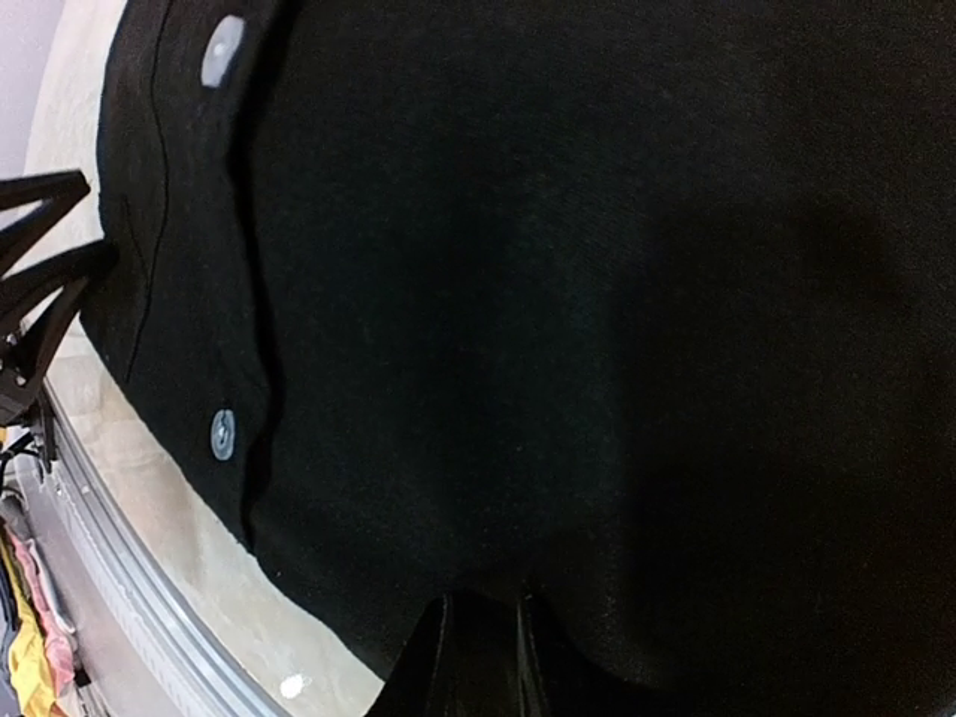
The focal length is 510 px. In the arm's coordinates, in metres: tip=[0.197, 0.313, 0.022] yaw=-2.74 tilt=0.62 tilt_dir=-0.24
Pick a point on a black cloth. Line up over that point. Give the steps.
Black cloth: at (562, 298)
Spot straight below the gripper: (506, 600)
Offset right in the image ≈ 0.011 m
Offset up in the image ≈ 0.063 m
Image right, in the arm's axes = (cos(yaw), sin(yaw)) = (cos(-2.74), sin(-2.74)) = (-0.920, -0.391)
Image up, in the arm's axes = (-sin(yaw), cos(yaw)) = (0.391, -0.920)
Move = offset right × image right + offset up × image up = 0.011 × (-0.920, -0.391) + 0.063 × (0.391, -0.920) = (0.015, -0.062) m
Goal = tip + move = (0.197, 0.313) + (0.015, -0.062) = (0.212, 0.251) m
Distance to move = √(0.015² + (-0.062)²) = 0.064 m
Lined up to begin with (within 0.02 m)? 0.064 ≥ 0.02, so no
